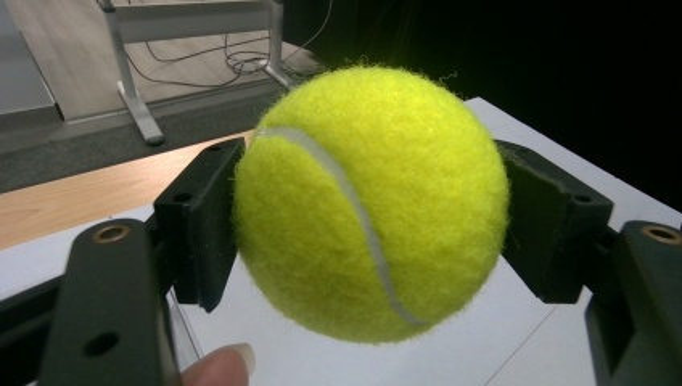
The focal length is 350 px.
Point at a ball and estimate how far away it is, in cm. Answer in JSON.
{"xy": [372, 201], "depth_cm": 7.1}
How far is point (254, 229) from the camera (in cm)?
8.3
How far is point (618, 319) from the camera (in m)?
0.069
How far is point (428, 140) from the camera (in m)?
0.073
